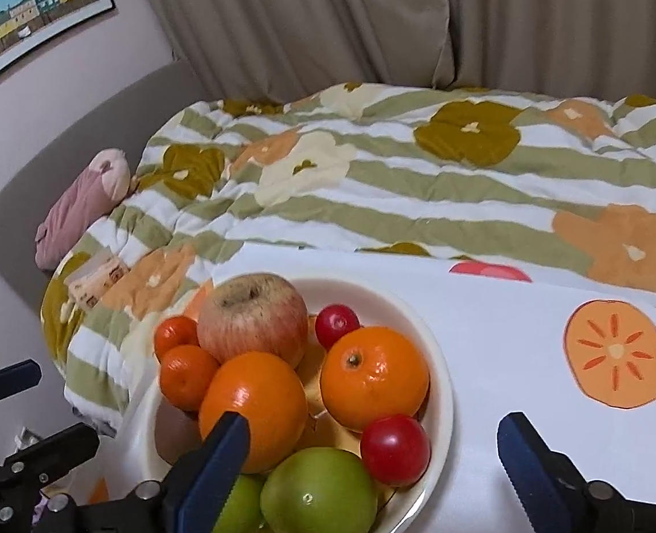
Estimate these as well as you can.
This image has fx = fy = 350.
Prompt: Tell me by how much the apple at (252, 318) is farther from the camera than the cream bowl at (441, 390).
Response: That's about 3.0 centimeters.

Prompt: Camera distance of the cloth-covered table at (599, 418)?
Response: Somewhere near 14.4 centimeters.

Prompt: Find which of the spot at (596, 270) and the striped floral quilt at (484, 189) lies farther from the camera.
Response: That would be the striped floral quilt at (484, 189).

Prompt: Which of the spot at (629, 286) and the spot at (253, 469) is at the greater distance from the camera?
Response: The spot at (629, 286) is farther.

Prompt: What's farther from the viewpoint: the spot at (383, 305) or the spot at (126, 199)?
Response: That would be the spot at (126, 199).

